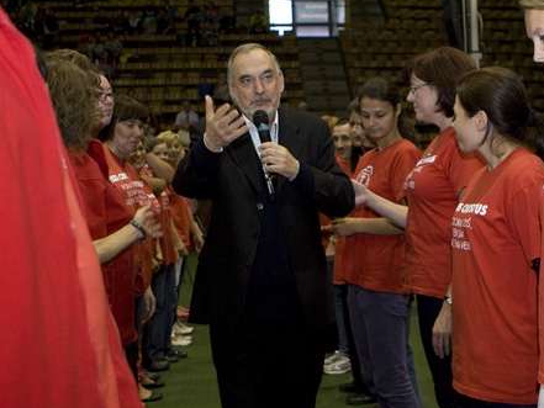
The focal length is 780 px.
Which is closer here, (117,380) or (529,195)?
(117,380)

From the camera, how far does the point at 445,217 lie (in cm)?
275

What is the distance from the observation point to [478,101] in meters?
2.26

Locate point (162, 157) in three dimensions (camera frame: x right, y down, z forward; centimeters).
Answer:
(-86, -37, 615)

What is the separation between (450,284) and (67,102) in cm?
131

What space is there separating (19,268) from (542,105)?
47.5ft

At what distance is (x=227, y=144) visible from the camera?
2.42 m

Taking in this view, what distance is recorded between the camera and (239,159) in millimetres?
2562

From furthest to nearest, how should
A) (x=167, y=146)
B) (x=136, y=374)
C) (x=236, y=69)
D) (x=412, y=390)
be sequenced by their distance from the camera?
(x=167, y=146) → (x=136, y=374) → (x=412, y=390) → (x=236, y=69)

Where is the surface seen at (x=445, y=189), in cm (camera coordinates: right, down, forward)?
(62, -5, 273)

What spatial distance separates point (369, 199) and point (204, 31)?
45.4ft

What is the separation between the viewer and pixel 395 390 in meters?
3.04

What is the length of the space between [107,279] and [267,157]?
648 mm

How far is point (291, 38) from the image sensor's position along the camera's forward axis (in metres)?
16.1

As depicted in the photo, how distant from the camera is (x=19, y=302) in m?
0.92

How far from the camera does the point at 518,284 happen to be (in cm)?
212

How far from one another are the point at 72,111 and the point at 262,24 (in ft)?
48.1

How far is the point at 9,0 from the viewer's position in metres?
16.8

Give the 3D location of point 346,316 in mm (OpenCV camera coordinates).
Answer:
(452, 685, 4739)

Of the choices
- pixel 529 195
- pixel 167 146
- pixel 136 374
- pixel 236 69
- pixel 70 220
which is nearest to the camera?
pixel 70 220

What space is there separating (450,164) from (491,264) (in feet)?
2.14

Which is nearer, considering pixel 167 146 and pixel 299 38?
pixel 167 146

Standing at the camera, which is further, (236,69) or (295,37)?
(295,37)
